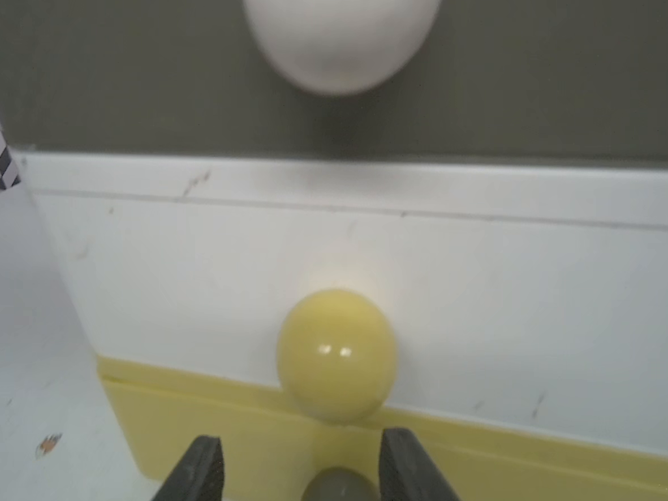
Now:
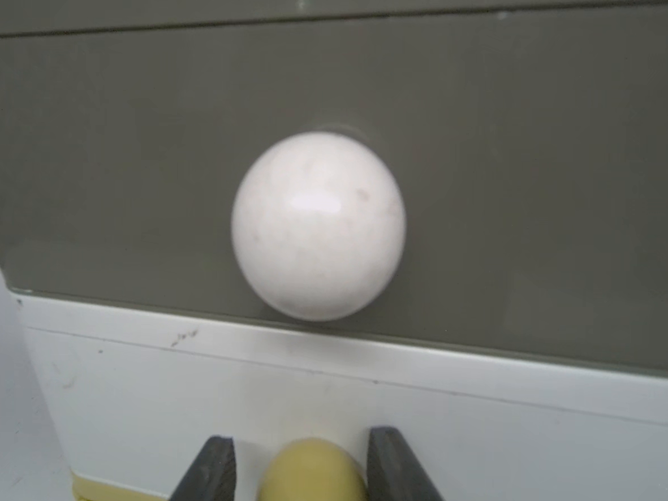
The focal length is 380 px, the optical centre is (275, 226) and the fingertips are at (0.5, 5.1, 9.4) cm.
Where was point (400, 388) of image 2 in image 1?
[430, 219]
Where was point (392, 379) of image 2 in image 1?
[422, 208]
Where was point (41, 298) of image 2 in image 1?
[45, 154]
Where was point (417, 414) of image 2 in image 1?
[448, 248]
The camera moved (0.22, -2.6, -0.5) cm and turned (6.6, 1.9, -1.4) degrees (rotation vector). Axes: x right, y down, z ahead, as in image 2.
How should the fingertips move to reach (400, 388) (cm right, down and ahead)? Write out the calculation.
Same point in image 1: (430, 219)
Lens distortion: small, but non-square pixels can throw off triangulation
Estimated depth ≈ 8.5 cm
Right of the camera ≈ 2.7 cm
Down from the camera ≈ 3.4 cm
Offset = (right, down, depth) - fingertips = (2.7, 3.4, 8.5) - (0.5, 5.1, 9.4) = (2.2, -1.7, -0.9) cm
Would closing now pinch that exact spot? no
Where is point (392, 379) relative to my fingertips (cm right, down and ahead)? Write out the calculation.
Same point in image 1: (422, 208)
Lens distortion: small, but non-square pixels can throw off triangulation
Estimated depth ≈ 8.4 cm
Right of the camera ≈ 2.6 cm
Down from the camera ≈ 3.2 cm
Offset = (right, down, depth) - fingertips = (2.6, 3.2, 8.4) - (0.5, 5.1, 9.4) = (2.1, -1.9, -1.0) cm
Would closing now pinch that exact spot? no
